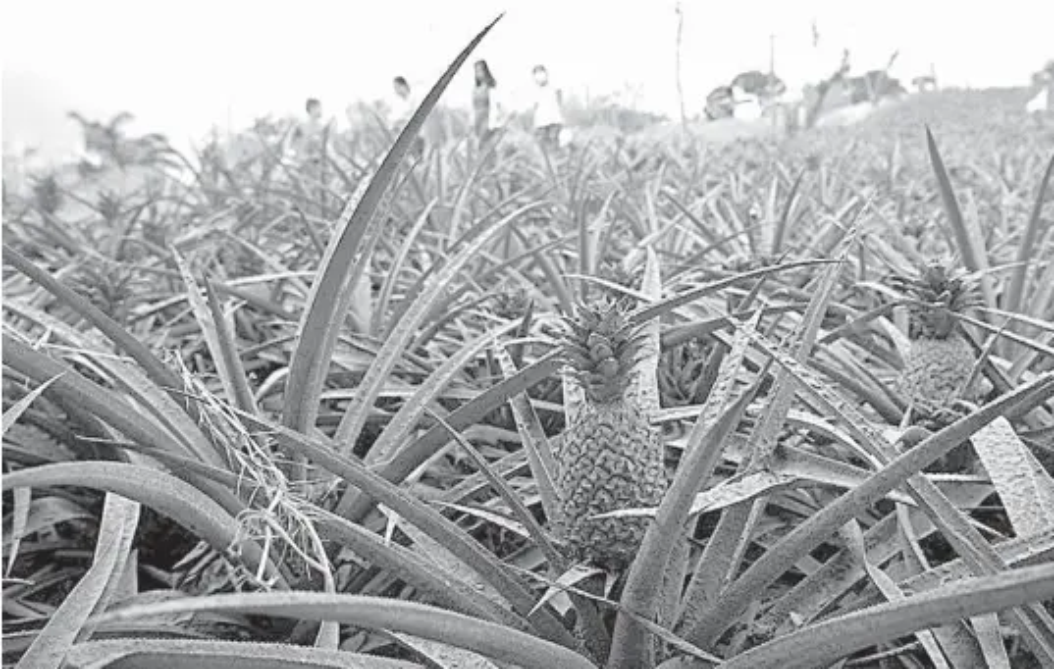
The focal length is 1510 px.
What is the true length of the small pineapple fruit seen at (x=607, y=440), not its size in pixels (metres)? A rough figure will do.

Roughly 0.25 m at its longest.

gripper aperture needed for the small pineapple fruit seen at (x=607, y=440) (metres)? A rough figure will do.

About 0.09 m, judging by the image.

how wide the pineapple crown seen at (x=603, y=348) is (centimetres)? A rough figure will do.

About 10 cm, judging by the image.

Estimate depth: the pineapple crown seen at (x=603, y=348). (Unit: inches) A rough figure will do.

Roughly 56 in.

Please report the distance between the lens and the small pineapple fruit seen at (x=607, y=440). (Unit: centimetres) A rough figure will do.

Roughly 142 cm from the viewpoint.

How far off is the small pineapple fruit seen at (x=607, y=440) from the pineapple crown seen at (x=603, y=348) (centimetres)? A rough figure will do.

Somewhere around 9 cm.

